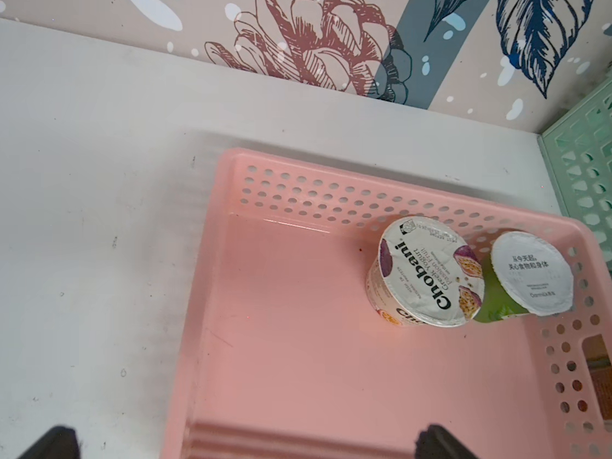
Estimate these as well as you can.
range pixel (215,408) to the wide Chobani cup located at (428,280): 20.0 centimeters
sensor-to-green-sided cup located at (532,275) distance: 34.6 centimeters
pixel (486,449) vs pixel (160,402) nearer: pixel (160,402)
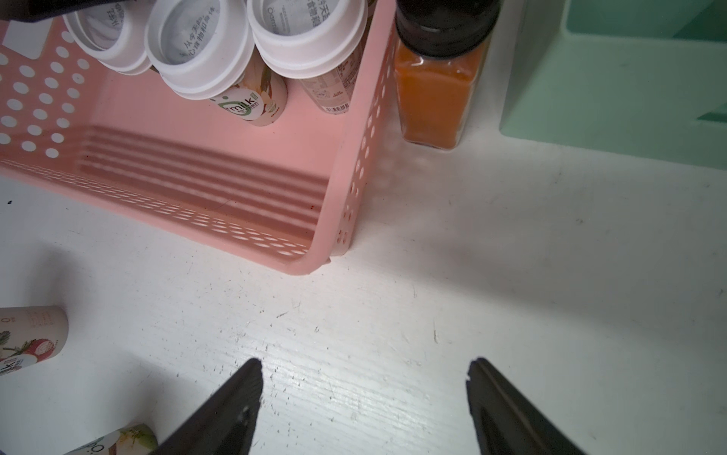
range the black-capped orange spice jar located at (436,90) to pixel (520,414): 13.0 centimeters
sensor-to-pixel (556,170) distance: 18.1 centimeters
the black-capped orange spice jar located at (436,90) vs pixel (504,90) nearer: the black-capped orange spice jar located at (436,90)
